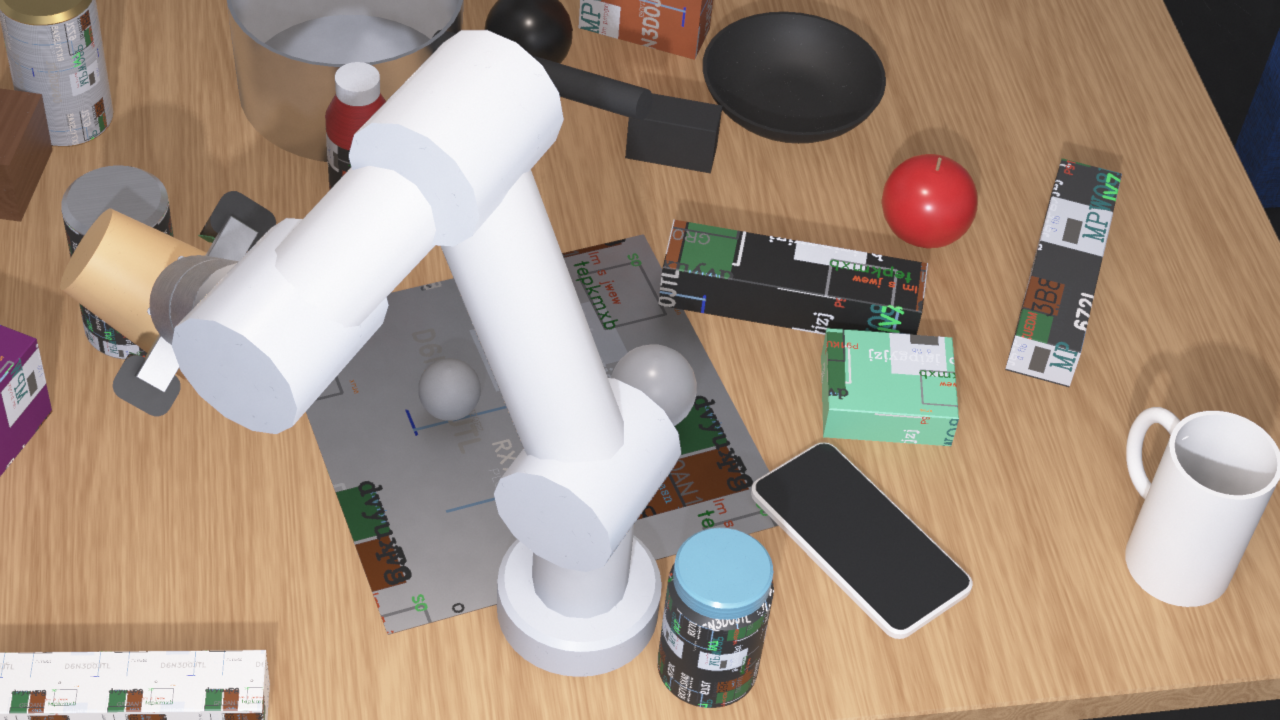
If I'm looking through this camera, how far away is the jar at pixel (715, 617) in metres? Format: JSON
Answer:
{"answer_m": 1.20}
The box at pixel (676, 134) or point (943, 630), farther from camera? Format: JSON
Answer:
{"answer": "box at pixel (676, 134)"}
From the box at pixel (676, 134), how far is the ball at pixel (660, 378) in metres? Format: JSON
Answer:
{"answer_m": 0.25}
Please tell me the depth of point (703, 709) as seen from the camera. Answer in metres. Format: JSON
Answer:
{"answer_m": 1.28}
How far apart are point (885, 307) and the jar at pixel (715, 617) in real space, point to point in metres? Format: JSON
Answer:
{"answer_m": 0.33}
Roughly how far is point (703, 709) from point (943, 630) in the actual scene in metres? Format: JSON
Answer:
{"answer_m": 0.16}
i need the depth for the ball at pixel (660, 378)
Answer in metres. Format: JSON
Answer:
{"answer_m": 1.37}
